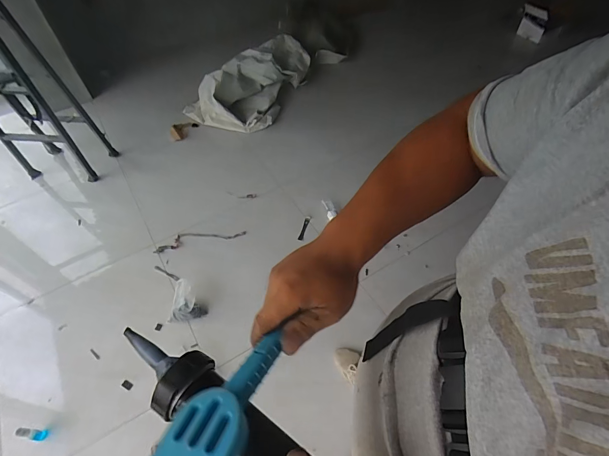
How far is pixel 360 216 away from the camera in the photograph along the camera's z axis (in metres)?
0.41

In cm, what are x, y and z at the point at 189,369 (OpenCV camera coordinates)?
(-10.9, 13.4, 32.4)

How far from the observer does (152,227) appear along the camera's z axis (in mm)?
1843

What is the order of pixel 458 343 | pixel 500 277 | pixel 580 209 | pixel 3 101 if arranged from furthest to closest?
pixel 3 101
pixel 458 343
pixel 500 277
pixel 580 209

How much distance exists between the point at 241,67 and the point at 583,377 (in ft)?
7.80

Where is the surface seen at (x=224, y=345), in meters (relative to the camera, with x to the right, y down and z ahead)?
(-0.350, 0.513, 1.496)

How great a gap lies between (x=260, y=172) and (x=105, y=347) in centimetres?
117.1

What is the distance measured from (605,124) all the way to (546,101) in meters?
0.08

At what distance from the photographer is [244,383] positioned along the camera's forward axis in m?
0.30

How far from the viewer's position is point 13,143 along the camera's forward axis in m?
1.86

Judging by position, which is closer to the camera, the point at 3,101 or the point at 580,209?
the point at 580,209

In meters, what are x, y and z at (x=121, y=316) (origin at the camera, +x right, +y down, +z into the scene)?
(-0.842, 0.406, 1.580)

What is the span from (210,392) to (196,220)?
1.61m

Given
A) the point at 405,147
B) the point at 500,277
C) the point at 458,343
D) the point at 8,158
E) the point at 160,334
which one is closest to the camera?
the point at 500,277

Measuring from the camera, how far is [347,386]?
4.618ft

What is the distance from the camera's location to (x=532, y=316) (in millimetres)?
252

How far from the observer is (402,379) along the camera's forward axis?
1.152 feet

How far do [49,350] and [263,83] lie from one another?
1.92 metres

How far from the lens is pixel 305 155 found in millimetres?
2152

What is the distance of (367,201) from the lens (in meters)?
0.41

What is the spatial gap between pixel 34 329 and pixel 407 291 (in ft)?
5.85

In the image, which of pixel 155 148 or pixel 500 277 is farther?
pixel 155 148

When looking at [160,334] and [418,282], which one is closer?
[160,334]
